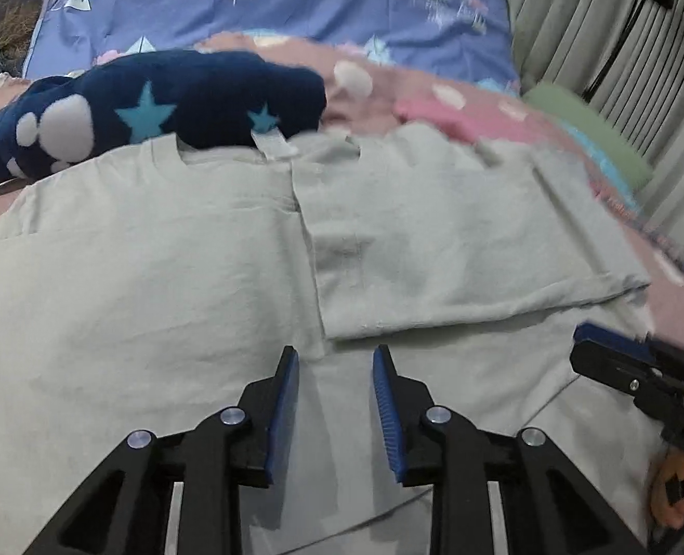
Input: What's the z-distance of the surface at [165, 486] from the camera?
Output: The surface at [165, 486] sits 6 centimeters from the camera.
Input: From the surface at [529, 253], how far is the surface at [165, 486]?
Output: The estimated distance from the surface at [165, 486] to the surface at [529, 253] is 22 centimeters.
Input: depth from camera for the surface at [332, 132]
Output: Measured from the camera, the surface at [332, 132] is 33 centimeters away.
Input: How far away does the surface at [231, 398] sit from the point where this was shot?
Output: The range from the camera to the surface at [231, 398] is 10 centimeters.
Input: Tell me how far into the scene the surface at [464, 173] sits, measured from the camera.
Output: The surface at [464, 173] has a depth from the camera of 22 centimeters.
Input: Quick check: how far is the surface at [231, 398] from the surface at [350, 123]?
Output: The surface at [231, 398] and the surface at [350, 123] are 35 centimeters apart.
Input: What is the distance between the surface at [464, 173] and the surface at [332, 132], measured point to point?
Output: From the surface at [464, 173] to the surface at [332, 132] it is 17 centimeters.
